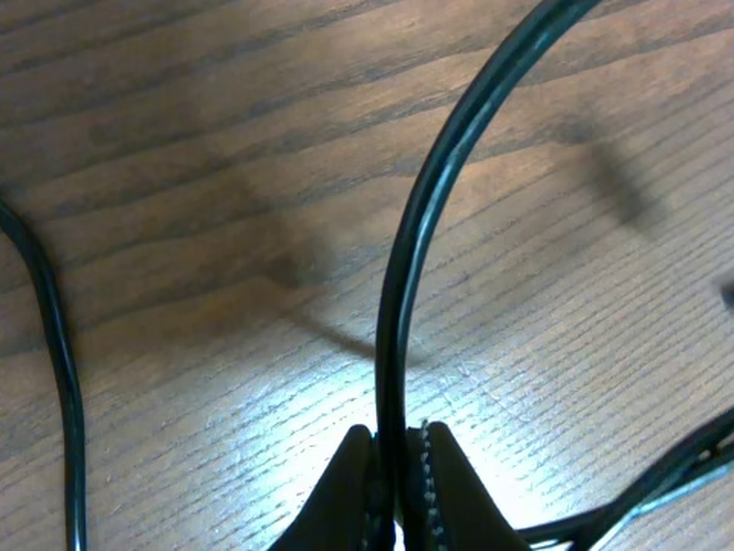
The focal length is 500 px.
Input: Out of pixel (716, 195) and pixel (404, 120), which one is the farther away?
Output: pixel (716, 195)
Input: Does the gap between the lens and pixel (456, 329) exceed 30 cm? Write 1 for yes and 0 for no.
Output: 0
Input: Tell me how far into the scene pixel (243, 283) sits, measured from the camera.
Output: 13.0 cm
Input: Looking at this photo, what's the depth of pixel (0, 201)?
Output: 11.7 cm
